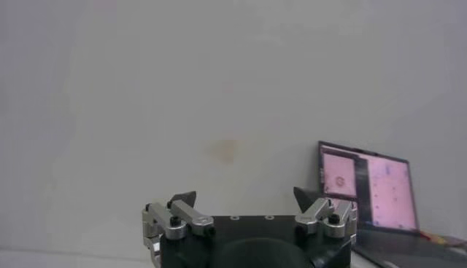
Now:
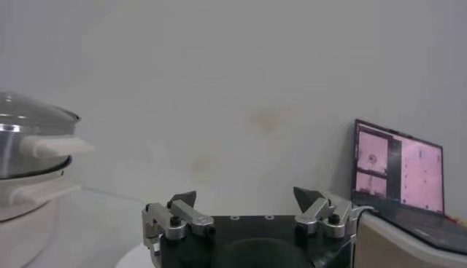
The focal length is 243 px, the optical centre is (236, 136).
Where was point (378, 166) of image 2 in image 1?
[346, 188]
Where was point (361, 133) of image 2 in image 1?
[325, 155]
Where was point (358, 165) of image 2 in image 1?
[325, 190]
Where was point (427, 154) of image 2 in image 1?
[394, 171]
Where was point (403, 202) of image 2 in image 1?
[375, 224]
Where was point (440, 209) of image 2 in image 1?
[414, 226]
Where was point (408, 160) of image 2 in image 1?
[376, 179]
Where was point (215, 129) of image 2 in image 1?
[169, 165]
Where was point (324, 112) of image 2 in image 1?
[285, 137]
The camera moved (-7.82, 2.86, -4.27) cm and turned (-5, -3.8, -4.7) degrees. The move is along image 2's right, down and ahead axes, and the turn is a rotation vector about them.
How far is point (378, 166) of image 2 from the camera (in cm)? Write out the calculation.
Same point in image 1: (346, 188)
Lens distortion: small
With the camera's turn undone = (346, 188) rotated by (5, 3.8, 4.7) degrees = (360, 177)
Disparity in x = 360 - 378 = -18 px
Pixels from centre = 360 - 236 = 124 px
Depth = (focal length × move right - pixels from centre × move ahead) / disparity = (243 × (-7.82) - 124 × (-4.27)) / (-18) = (-1900.26 - (-529.48)) / (-18) = -1370.78 / (-18) = 76.2 cm
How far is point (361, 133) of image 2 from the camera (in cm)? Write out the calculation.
Same point in image 1: (325, 155)
Lens distortion: small
With the camera's turn undone = (325, 155) rotated by (5, 3.8, 4.7) degrees = (342, 142)
Disparity in x = 342 - 361 = -19 px
Pixels from centre = 342 - 236 = 106 px
Depth = (focal length × move right - pixels from centre × move ahead) / disparity = (243 × (-7.82) - 106 × (-4.27)) / (-19) = (-1900.26 - (-452.62)) / (-19) = -1447.64 / (-19) = 76.2 cm
